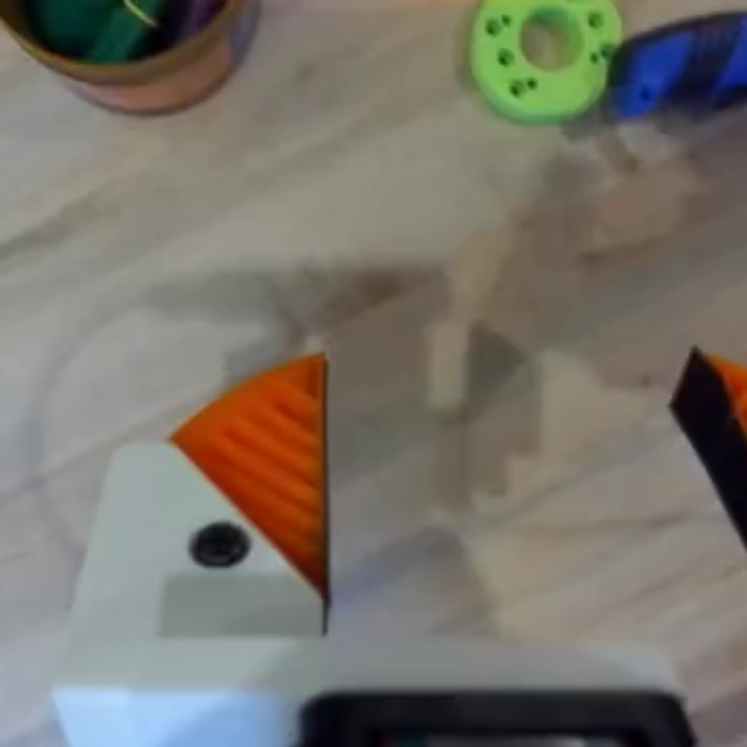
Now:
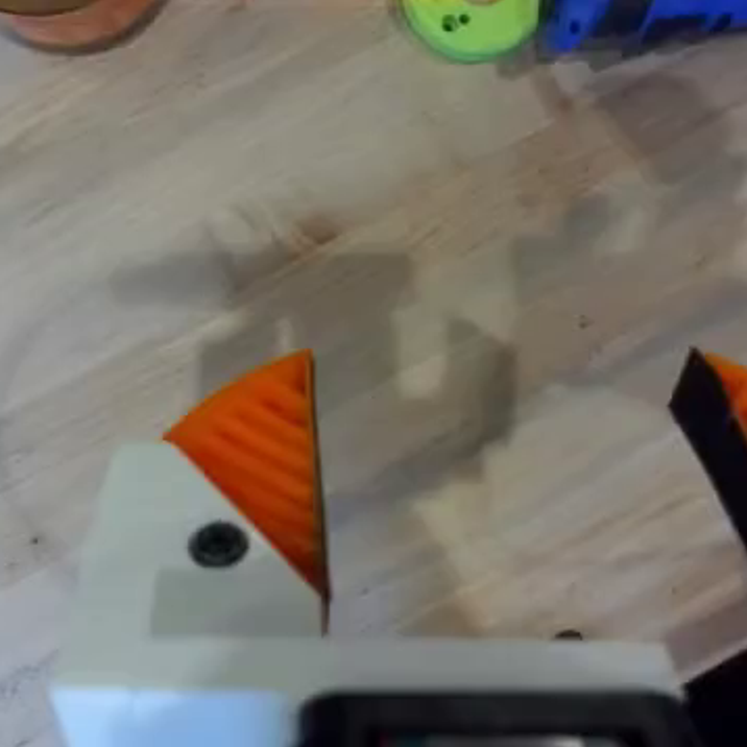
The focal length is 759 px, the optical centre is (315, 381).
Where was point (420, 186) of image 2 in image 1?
[481, 246]
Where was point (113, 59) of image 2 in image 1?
[184, 120]
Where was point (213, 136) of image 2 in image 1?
[278, 194]
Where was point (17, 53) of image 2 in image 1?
[93, 113]
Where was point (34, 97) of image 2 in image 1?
[107, 155]
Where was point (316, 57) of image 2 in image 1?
[380, 118]
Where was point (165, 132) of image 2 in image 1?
[232, 190]
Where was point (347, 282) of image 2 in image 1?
[406, 339]
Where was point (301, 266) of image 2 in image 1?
[361, 322]
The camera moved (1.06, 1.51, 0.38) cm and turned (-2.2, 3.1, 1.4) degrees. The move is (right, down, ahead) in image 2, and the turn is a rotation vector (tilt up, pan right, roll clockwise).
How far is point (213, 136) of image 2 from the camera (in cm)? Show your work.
Match in image 1: (278, 194)
Lens distortion: small
Corrected for the turn = (278, 194) rotated by (2.2, -3.1, -1.4) degrees = (231, 163)
Disparity in y = 163 - 136 = 27 px
Pixels from centre = 163 - 381 = -218 px
Depth = (focal length * move down - pixels from centre * move ahead) / disparity = (759 * 1.51 - (-218) * 0.38) / 27 = (1146.09 - (-82.84)) / 27 = 1228.93 / 27 = 45.5 cm
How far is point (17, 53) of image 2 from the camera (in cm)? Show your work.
Match in image 1: (93, 113)
Lens distortion: small
Corrected for the turn = (93, 113) rotated by (2.2, -3.1, -1.4) degrees = (37, 81)
Disparity in y = 81 - 53 = 28 px
Pixels from centre = 81 - 381 = -300 px
Depth = (focal length * move down - pixels from centre * move ahead) / disparity = (759 * 1.51 - (-300) * 0.38) / 28 = (1146.09 - (-114)) / 28 = 1260.09 / 28 = 45.0 cm
